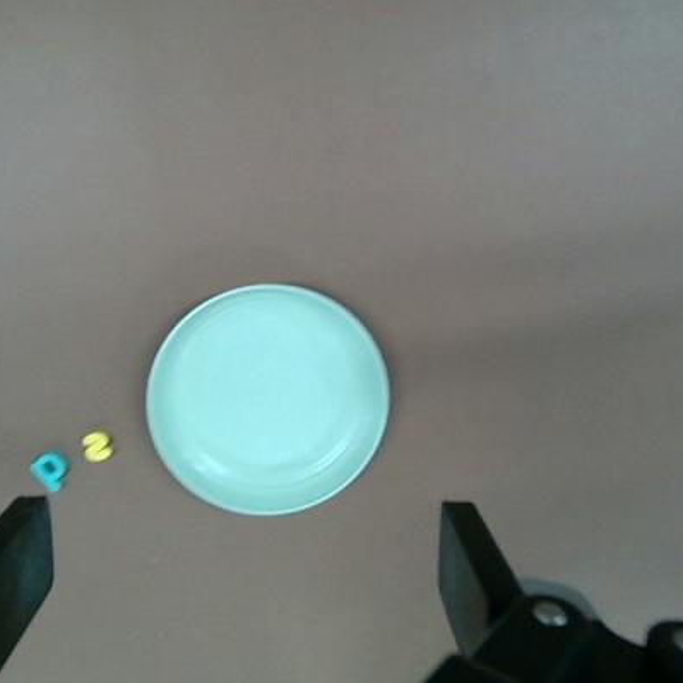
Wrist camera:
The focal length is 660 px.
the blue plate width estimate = 0.20 metres
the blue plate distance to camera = 0.57 metres
